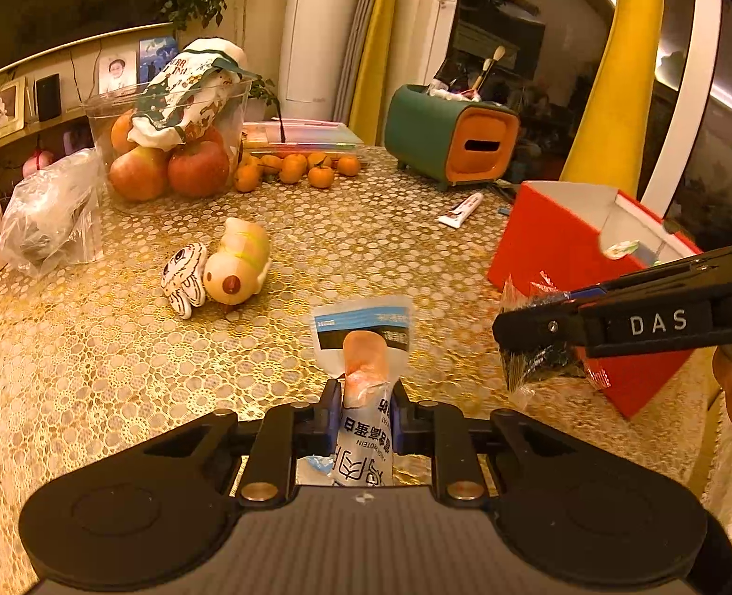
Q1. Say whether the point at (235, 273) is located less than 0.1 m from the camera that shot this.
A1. No

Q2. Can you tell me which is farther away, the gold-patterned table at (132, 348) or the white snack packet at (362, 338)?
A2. The gold-patterned table is further.

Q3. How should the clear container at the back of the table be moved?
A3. Keep it level and support it from both sides so the fruit and the packet on top don't fall out.

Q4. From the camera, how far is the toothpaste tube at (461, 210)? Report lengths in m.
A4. 0.451 m from the camera.

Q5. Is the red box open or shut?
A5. Open at the top

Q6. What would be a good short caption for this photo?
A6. Grippers handling packets on a patterned table

